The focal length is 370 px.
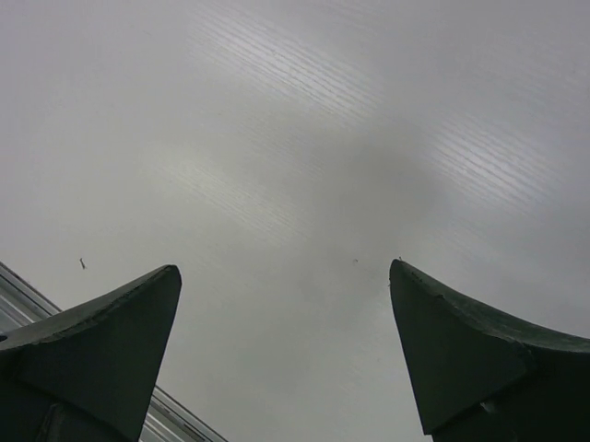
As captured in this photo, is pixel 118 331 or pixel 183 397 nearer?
pixel 118 331

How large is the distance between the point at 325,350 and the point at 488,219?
0.552ft

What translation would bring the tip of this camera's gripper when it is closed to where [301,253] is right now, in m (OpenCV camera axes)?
(0.009, 0.006, 0.157)

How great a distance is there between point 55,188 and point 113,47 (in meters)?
0.160

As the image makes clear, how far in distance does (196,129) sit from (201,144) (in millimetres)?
13

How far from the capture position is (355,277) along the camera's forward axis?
0.295m

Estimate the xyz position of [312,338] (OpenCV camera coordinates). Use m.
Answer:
(0.013, 0.100, 0.317)

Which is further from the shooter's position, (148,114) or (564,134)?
(148,114)

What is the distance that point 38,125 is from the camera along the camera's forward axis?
1.216 ft

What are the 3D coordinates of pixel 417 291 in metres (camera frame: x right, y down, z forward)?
(0.038, 0.022, 0.116)

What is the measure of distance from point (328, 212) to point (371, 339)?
0.365 feet

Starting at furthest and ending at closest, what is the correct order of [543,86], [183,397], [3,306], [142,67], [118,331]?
1. [3,306]
2. [183,397]
3. [142,67]
4. [543,86]
5. [118,331]

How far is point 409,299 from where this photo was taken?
0.124 metres

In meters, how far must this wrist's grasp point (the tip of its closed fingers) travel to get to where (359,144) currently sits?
0.158

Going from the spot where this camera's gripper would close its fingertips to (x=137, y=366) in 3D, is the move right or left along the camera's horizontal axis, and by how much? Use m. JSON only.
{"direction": "left", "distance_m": 0.043}

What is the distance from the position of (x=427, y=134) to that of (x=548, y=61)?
0.275 feet

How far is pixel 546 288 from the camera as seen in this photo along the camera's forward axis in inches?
10.00

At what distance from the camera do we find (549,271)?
25.1 cm

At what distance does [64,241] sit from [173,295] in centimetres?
32.2

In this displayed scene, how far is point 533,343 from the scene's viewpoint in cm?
6.8

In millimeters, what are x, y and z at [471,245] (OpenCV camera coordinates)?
(127, 16, 264)

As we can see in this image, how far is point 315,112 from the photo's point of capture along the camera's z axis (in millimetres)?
281

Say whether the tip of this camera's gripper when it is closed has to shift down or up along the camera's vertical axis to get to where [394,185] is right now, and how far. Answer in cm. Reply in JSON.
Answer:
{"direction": "up", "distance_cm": 4.8}

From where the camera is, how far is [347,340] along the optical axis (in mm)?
308

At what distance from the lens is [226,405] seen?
1.183 feet

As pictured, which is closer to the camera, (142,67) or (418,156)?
(418,156)

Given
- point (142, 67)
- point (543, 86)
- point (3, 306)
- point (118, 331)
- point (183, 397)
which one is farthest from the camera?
point (3, 306)
